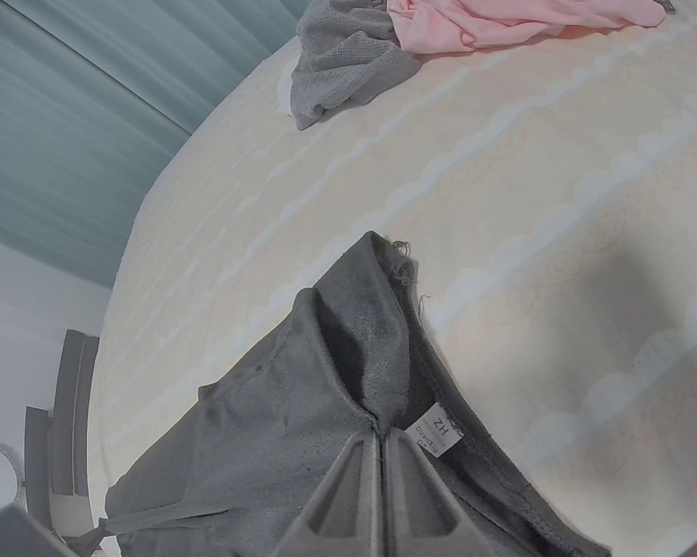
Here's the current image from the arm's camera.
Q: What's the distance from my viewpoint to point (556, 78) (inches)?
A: 5.2
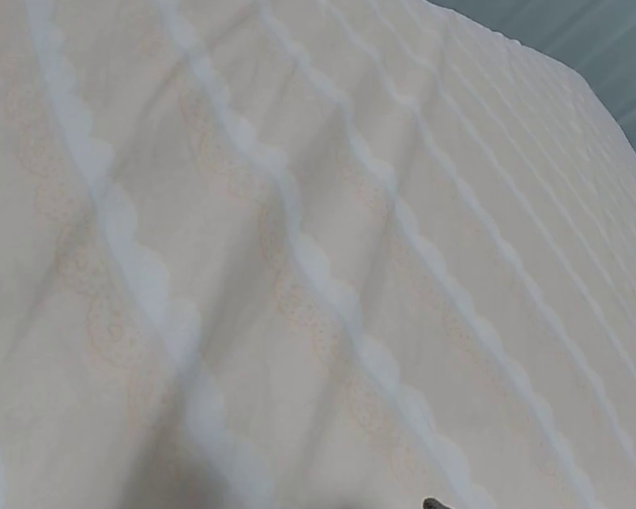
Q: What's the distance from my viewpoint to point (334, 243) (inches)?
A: 8.3
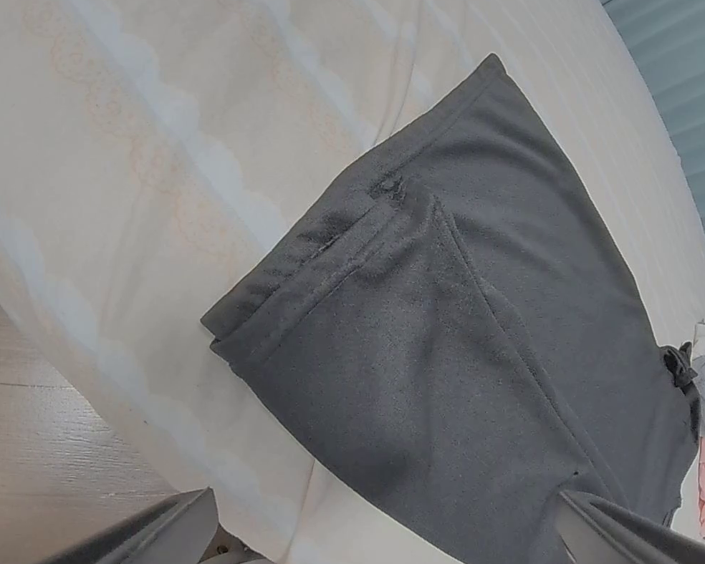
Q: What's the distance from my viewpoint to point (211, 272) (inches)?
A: 5.0
